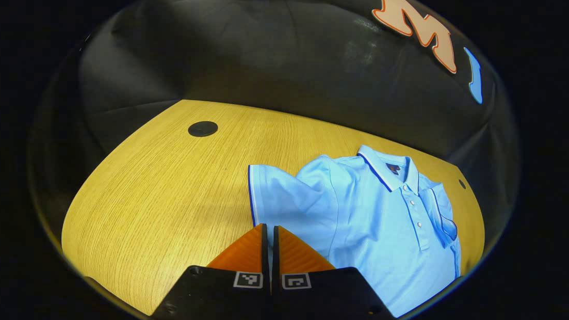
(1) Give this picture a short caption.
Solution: Polo shirt on a wooden table
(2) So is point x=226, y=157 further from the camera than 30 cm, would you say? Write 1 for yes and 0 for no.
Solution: 0
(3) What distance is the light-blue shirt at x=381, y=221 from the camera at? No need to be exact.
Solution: about 18 cm
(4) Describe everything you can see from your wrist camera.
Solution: A light-blue polo shirt with dark trim lies on a wood-grain table, with my orange-and-black gripper fingers in front of it. Behind the table is a black covering, with large orange and blue letters at the upper right. The fisheye view is surrounded by black.
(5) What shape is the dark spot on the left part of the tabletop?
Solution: It is round, looking like a slightly flattened oval from this angle.
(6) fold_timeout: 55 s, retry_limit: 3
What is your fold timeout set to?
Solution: 55 s
